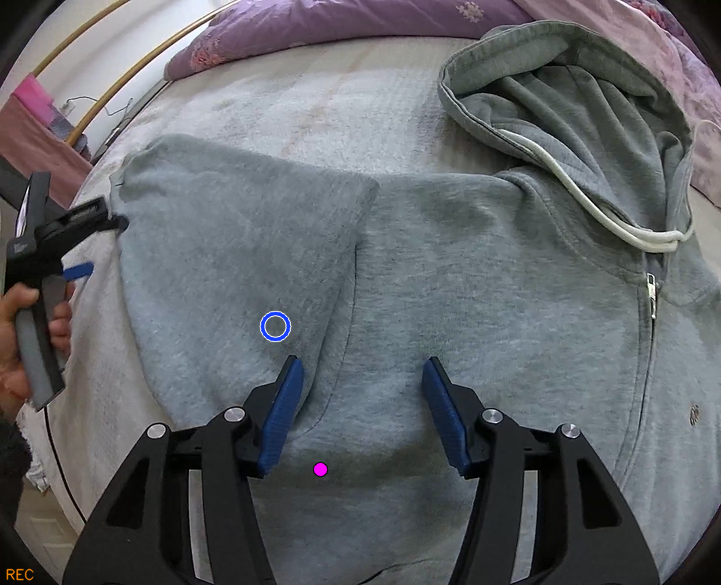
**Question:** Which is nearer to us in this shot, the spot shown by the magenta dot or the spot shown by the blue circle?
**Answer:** spot shown by the magenta dot

